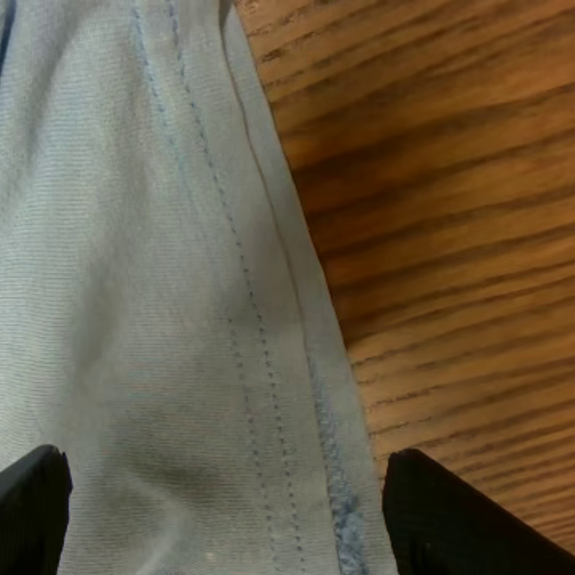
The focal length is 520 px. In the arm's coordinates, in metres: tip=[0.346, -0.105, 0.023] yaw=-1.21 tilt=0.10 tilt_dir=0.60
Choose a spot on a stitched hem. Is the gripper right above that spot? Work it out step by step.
Stitched hem: pixel (265, 353)
Spot straight below the gripper: (228, 389)
Gap right in the image ≈ 0.008 m
Gap up in the image ≈ 0.010 m
Image right, in the arm's axes = (cos(yaw), sin(yaw)) = (cos(-1.21), sin(-1.21)) = (0.353, -0.936)
Image up, in the arm's axes = (-sin(yaw), cos(yaw)) = (0.936, 0.353)
Move = gap right * image right + gap up * image up = 0.008 * (0.353, -0.936) + 0.010 * (0.936, 0.353) = (0.012, -0.004) m
Goal = tip + move = (0.346, -0.105) + (0.012, -0.004) = (0.358, -0.109) m
Distance to move = sqrt(0.012^2 + (-0.004)^2) = 0.013 m
Lined up (within 0.02 m)? 0.013 < 0.02, so yes
